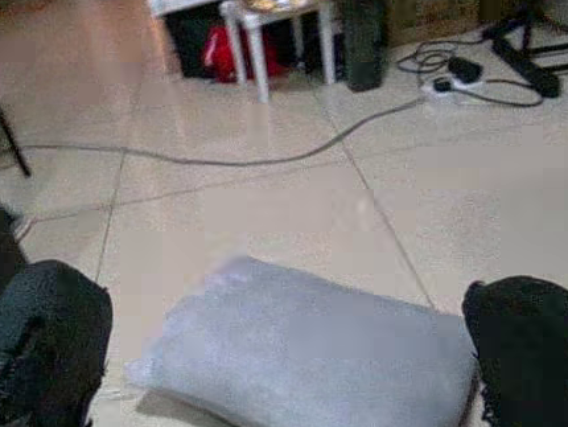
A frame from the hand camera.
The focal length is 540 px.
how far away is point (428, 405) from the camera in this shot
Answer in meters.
0.592
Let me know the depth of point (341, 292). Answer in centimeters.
73.8
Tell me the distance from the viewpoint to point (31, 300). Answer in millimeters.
76
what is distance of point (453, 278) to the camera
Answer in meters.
0.909
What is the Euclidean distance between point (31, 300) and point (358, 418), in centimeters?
56.9
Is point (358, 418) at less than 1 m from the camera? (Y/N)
Y
